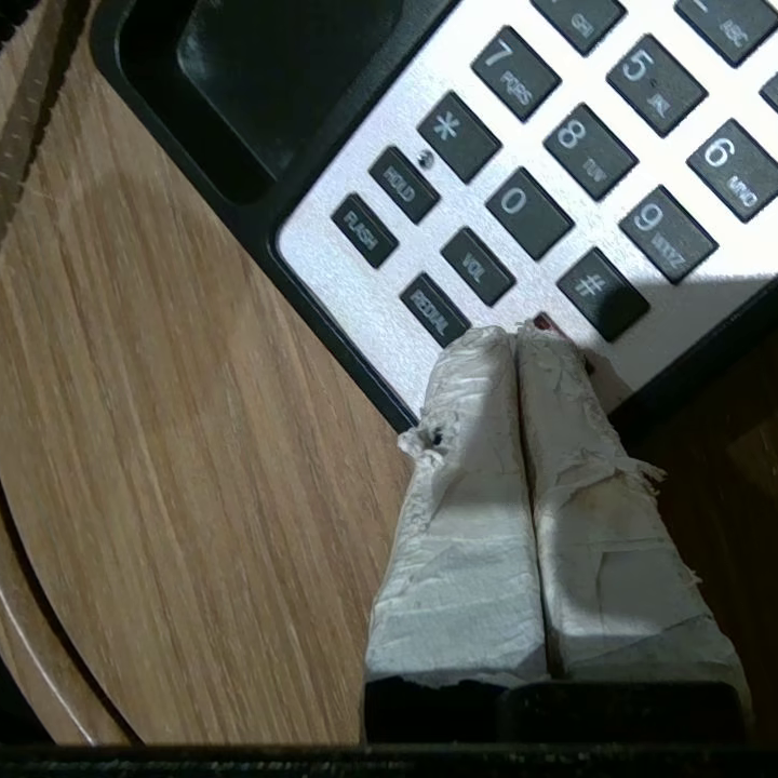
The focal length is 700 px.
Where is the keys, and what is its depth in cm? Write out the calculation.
Pixel: (590, 150)
Opposite edges: (562, 123), (616, 180)
Apparent span = sqrt((616 - 562)^2 + (180 - 123)^2) = 79 px
True span ≈ 1.4 cm
Depth = focal length * true span / apparent span = 700 * 1.4 / 79 = 12.4 cm
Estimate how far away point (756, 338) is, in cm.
11.9
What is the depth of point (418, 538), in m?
0.08
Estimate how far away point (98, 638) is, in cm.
21.3
